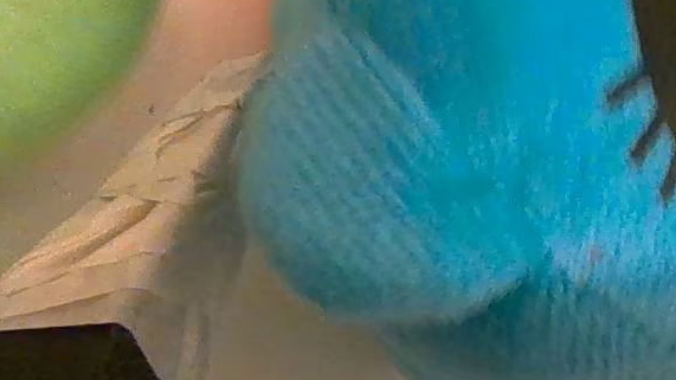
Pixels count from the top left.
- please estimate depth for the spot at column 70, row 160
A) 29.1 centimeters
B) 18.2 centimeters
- B) 18.2 centimeters
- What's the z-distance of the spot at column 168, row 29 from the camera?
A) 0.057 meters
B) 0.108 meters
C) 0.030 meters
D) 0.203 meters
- D) 0.203 meters
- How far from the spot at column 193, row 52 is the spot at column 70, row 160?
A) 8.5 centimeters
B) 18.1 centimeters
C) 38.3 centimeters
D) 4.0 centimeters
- D) 4.0 centimeters
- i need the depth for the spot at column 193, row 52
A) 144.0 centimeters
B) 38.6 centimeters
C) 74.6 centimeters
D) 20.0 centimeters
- D) 20.0 centimeters
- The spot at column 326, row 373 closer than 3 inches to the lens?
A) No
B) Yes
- A) No
